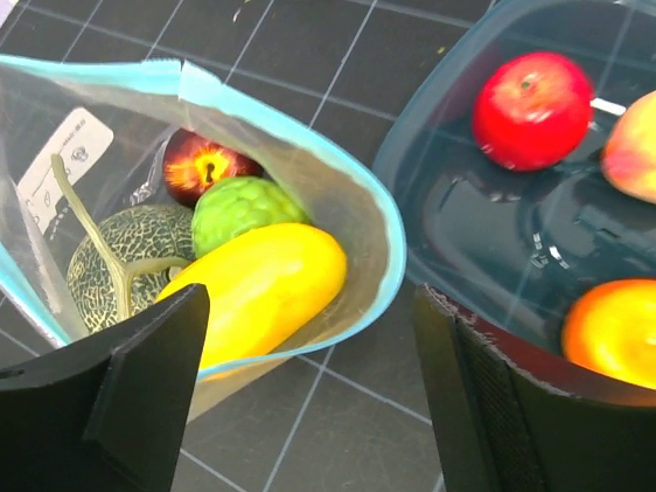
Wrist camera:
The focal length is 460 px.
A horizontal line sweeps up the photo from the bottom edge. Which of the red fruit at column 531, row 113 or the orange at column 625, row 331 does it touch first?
the orange

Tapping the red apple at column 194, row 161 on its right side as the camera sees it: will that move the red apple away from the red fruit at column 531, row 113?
yes

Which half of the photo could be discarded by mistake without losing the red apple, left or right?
right

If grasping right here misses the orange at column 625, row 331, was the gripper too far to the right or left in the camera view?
left

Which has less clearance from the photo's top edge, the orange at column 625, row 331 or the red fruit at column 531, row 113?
the red fruit

